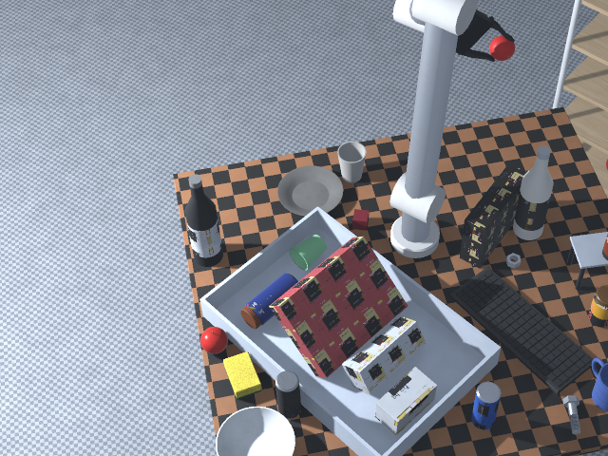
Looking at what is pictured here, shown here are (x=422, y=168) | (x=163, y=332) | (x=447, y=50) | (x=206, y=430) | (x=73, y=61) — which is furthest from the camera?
(x=73, y=61)

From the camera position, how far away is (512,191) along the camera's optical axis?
8.736 feet

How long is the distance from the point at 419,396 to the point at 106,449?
1.320m

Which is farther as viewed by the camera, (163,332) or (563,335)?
(163,332)

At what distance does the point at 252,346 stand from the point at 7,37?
8.391 feet

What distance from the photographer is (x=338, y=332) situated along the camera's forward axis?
2.515 meters

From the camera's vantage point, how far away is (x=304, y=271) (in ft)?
8.951

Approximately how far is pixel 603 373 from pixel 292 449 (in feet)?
2.400

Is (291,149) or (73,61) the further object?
(73,61)

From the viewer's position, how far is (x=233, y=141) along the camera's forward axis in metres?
4.136

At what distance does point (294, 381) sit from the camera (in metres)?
2.386

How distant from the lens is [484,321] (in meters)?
2.605

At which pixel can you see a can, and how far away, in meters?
[288, 394], 2.385 meters

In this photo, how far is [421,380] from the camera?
8.013 feet

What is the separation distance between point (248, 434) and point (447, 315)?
549 mm

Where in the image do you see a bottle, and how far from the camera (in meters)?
[534, 198], 2.634 meters

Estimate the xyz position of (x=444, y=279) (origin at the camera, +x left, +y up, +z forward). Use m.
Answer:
(-0.350, -0.129, 2.701)

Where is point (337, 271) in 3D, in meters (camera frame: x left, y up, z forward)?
(-0.079, -0.101, 2.524)

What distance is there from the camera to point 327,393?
2.512 meters
